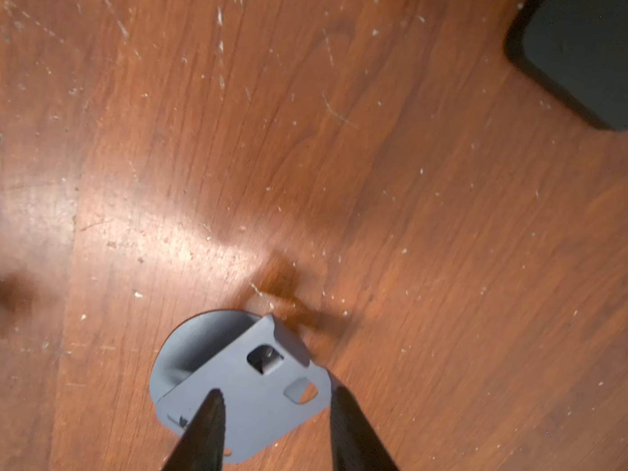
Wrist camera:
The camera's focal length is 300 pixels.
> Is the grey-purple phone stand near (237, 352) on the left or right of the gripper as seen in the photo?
left
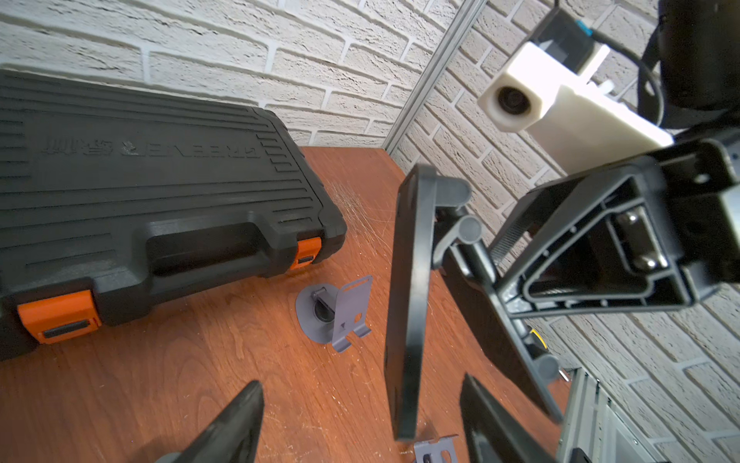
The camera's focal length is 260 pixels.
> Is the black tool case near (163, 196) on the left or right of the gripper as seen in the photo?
left
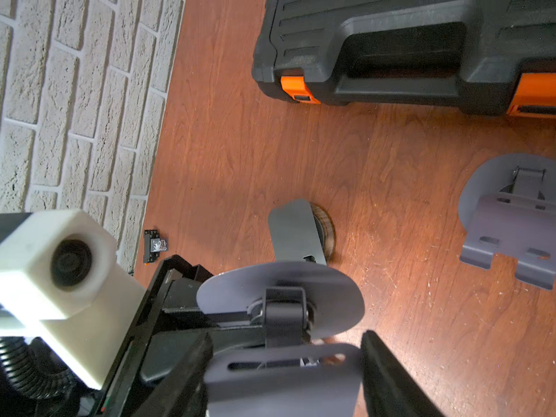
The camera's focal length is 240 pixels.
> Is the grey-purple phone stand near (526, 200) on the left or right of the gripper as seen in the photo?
right
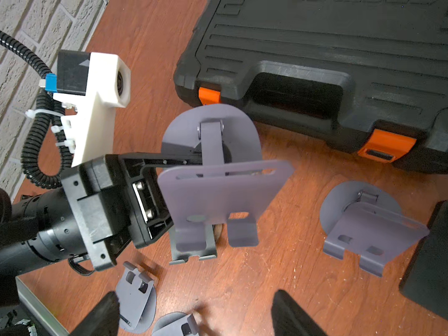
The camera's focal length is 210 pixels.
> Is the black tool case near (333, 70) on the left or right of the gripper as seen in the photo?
right
